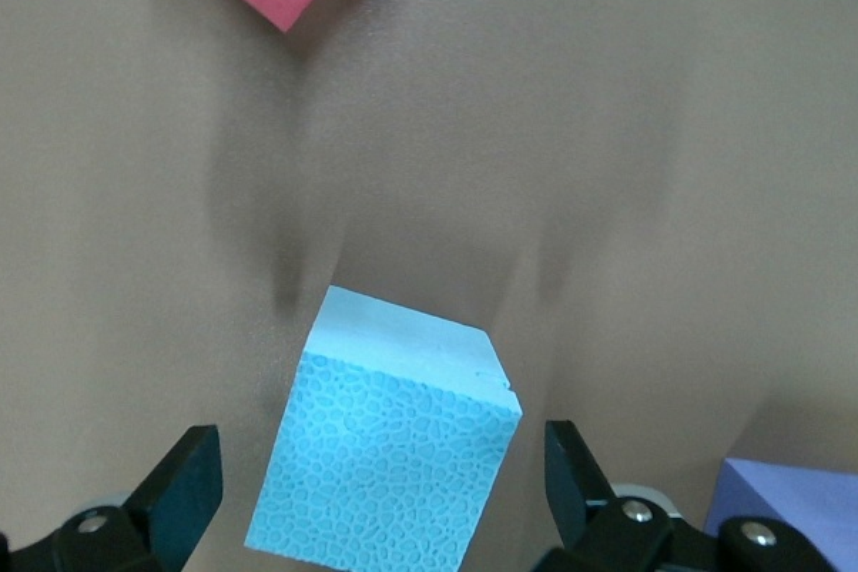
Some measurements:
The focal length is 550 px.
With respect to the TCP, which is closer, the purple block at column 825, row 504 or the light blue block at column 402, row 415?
the light blue block

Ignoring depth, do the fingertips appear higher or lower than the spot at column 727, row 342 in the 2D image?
lower

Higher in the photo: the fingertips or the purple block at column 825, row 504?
the fingertips

